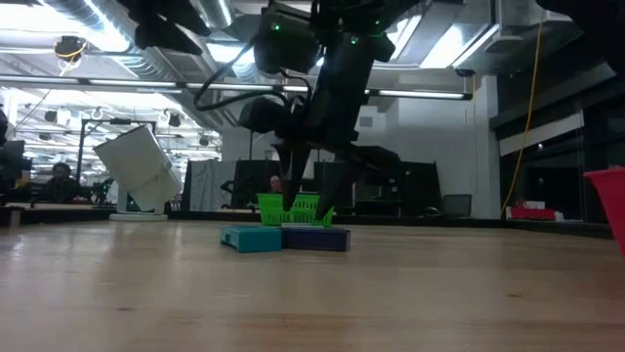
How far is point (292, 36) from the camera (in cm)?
34.1
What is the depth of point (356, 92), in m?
0.34
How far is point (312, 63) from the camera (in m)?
0.36
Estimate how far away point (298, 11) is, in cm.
36.4
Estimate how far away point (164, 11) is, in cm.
42.2
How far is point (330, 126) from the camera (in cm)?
33.4
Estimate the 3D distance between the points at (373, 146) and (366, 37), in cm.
11.8
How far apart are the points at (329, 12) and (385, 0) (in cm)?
6.4
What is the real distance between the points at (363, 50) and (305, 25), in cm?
6.9
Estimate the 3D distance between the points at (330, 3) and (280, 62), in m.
0.08
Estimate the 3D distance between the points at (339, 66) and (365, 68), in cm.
3.1
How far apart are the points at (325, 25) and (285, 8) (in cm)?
5.0
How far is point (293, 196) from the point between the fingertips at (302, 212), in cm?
2.8
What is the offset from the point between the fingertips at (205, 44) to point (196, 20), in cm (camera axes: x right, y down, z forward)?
0.1, -1.8, -4.0
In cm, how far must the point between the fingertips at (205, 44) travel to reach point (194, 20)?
4.5
